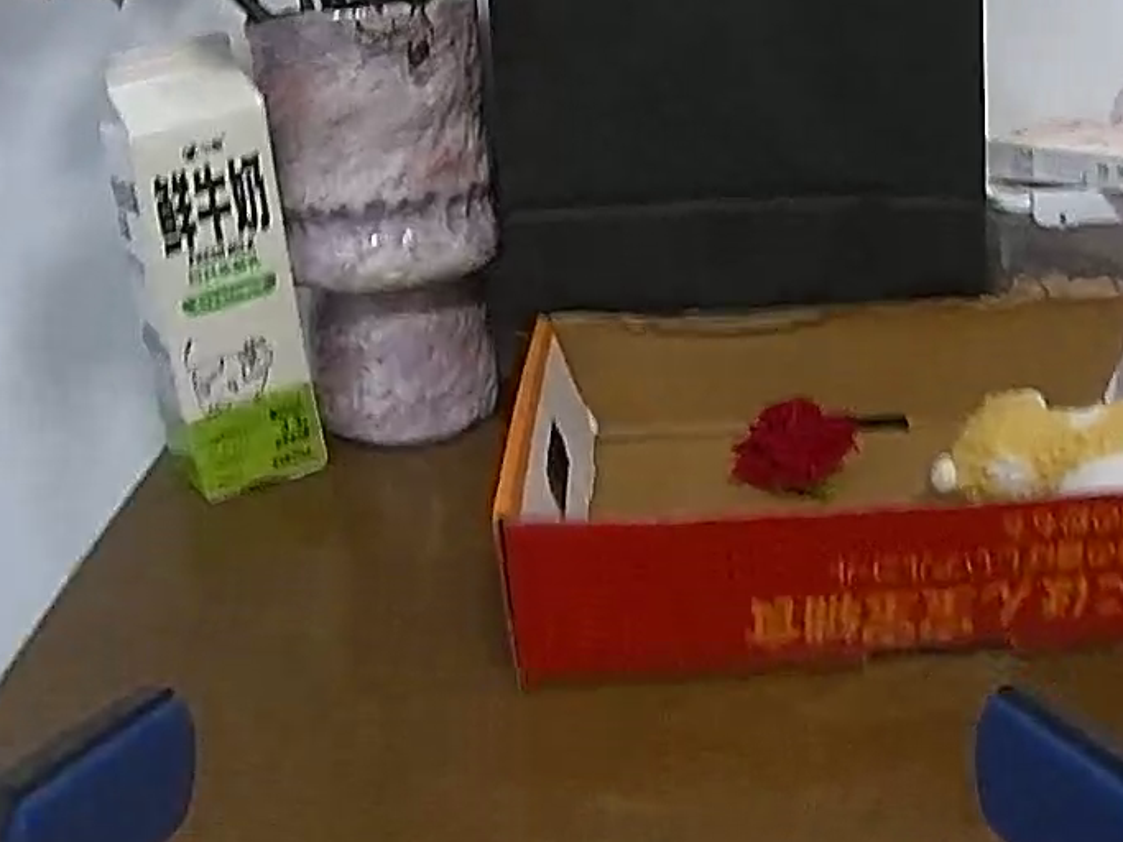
**Taking the black paper bag at pixel x=735, y=58 as the fixed target, in which direction, right or left, must the milk carton at pixel x=217, y=272 travel within the frame?**
right

**Pretend the robot grabs the low red cardboard box at pixel x=859, y=592 and brings it to the milk carton at pixel x=217, y=272. Does the gripper carry it left or right in the frame?**
left

**Which vertical direction in the frame gets the black paper bag at pixel x=735, y=58 over to the milk carton at pixel x=217, y=272?**
down

**On the screen, which way vertically is the low red cardboard box at pixel x=859, y=592 from the black paper bag at pixel x=735, y=58? Up or down?**
down

